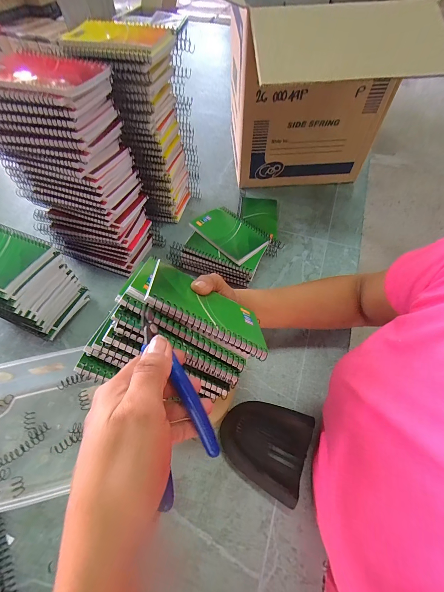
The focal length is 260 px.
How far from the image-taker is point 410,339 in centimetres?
21.6

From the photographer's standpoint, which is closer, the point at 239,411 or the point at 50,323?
the point at 239,411

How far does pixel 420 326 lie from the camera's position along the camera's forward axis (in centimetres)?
21.5

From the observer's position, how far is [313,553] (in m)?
0.293

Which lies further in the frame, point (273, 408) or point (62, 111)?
point (273, 408)

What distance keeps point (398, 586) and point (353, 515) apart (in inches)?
1.68

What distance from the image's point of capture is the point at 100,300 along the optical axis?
1.541 feet

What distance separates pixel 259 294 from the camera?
14.20 inches

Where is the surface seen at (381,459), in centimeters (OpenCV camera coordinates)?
(11.2, 11.5, 18.6)

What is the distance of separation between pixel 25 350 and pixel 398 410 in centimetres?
49.0

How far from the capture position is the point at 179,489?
1.054ft

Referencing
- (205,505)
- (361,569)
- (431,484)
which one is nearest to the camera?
(431,484)

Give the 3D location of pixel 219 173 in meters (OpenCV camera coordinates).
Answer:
(-0.007, -0.304, 0.655)

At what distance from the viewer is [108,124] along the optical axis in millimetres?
354

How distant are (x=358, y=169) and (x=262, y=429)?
0.588 m

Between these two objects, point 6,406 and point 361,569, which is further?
point 6,406

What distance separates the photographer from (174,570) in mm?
284

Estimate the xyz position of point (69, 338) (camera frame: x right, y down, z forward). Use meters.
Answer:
(-0.249, 0.069, 0.432)

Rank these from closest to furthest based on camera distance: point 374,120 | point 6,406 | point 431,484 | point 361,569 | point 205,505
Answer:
point 431,484 < point 361,569 < point 205,505 < point 6,406 < point 374,120

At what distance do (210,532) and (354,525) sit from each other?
18.9 cm

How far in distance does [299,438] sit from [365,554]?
15.1cm

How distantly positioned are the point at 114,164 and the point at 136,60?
0.126 metres

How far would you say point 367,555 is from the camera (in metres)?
0.172
